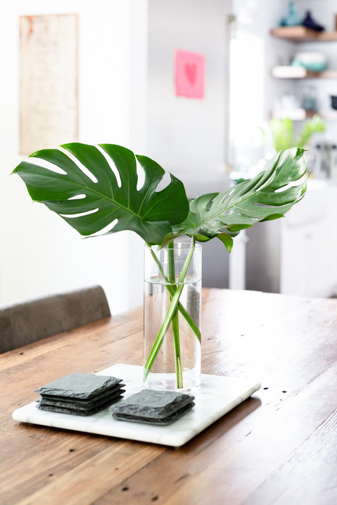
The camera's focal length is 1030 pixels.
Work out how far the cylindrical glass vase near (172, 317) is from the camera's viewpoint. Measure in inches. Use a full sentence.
From where the picture was taken, the cylindrical glass vase near (172, 317) is about 62.8 inches away.
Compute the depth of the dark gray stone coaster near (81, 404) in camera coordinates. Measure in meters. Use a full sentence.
The dark gray stone coaster near (81, 404) is at a depth of 1.546 meters.
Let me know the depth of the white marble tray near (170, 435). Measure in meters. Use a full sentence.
From the viewpoint of this photo, the white marble tray near (170, 435) is 1.459 meters away.
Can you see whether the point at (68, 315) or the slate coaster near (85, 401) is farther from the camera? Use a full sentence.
Of the pair the point at (68, 315) and the slate coaster near (85, 401), the one farther out is the point at (68, 315).
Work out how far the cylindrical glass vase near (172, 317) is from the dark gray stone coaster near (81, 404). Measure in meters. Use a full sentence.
Taking depth into account, the cylindrical glass vase near (172, 317) and the dark gray stone coaster near (81, 404) are 0.194 meters apart.
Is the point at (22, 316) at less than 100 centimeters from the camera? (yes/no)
No
